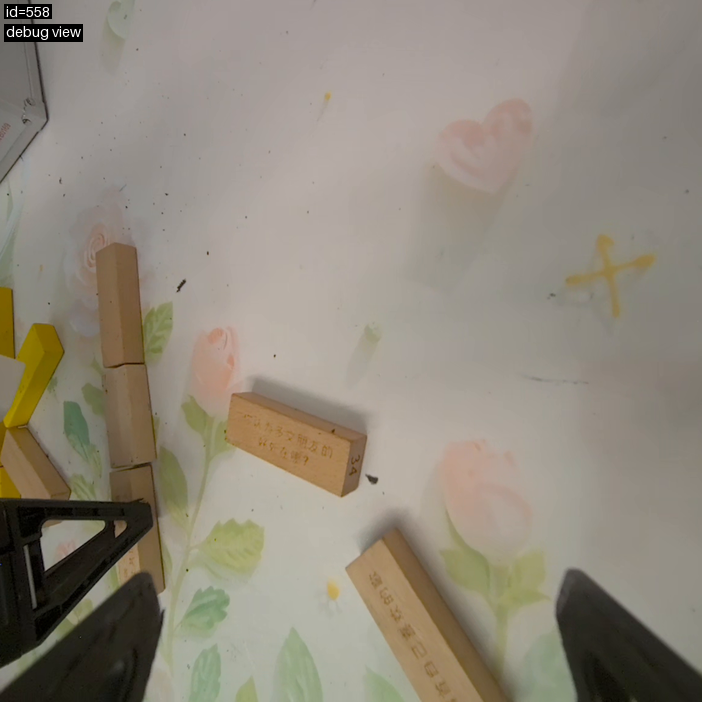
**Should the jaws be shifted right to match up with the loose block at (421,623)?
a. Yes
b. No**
a

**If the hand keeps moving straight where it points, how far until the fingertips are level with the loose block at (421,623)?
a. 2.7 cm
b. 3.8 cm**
b

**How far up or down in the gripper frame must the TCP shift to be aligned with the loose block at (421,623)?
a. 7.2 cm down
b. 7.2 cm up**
a

